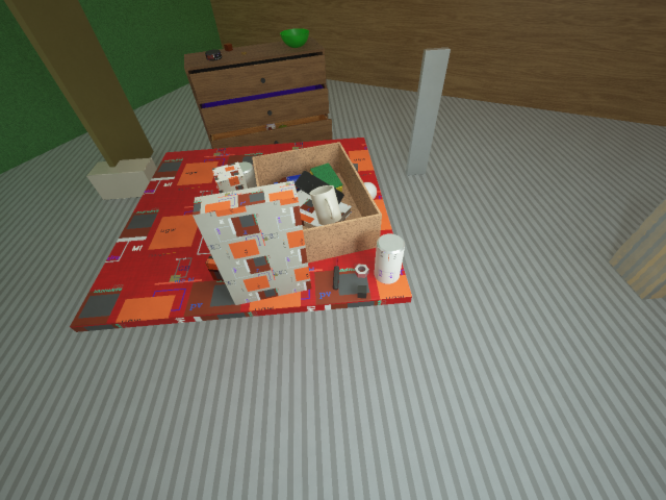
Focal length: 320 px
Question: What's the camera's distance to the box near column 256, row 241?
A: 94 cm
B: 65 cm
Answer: B

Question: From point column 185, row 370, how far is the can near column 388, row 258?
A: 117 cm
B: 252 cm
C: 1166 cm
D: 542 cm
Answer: A

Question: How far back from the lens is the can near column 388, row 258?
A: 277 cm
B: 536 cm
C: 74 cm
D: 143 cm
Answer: C

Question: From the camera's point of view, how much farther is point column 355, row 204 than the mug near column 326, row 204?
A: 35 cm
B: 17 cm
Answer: B

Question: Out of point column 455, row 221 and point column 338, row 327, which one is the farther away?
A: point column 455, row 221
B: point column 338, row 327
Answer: A

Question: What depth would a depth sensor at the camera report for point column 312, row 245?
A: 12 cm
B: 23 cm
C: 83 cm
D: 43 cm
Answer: C

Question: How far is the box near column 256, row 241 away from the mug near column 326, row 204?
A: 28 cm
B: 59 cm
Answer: A

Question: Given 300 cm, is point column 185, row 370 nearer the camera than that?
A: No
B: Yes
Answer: B

